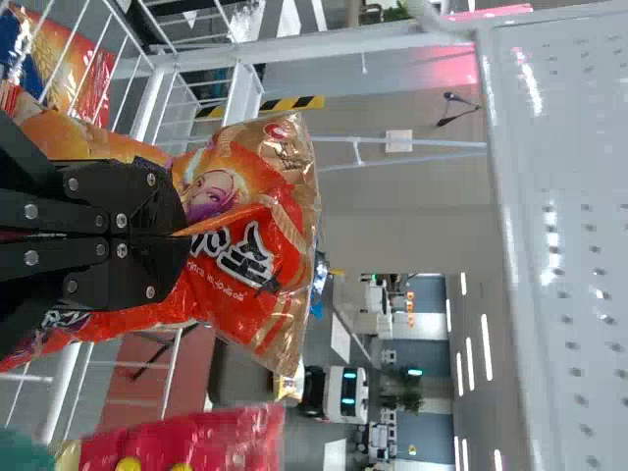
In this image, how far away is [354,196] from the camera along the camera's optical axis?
1715 millimetres

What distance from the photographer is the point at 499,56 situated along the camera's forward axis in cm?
34.2

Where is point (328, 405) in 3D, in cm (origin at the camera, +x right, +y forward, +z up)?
(10.5, 412.3, -185.2)

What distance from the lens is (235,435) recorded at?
241mm

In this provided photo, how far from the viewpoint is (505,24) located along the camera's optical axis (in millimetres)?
354

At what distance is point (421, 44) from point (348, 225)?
1413 mm

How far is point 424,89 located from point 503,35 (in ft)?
5.226

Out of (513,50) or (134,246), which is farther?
(513,50)

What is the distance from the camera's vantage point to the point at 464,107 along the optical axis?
1711mm

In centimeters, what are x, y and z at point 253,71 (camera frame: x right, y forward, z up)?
(-31.1, 185.0, 78.1)

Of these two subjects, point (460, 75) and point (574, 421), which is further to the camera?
point (460, 75)

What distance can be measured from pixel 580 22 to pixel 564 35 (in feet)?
0.065

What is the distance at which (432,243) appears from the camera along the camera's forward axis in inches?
72.96

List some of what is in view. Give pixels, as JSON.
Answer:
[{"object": "bag", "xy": [250, 231]}]

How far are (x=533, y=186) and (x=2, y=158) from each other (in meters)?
0.305

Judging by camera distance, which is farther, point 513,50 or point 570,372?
point 513,50

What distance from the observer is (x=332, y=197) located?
1.743 meters

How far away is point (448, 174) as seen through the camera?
1.623 metres
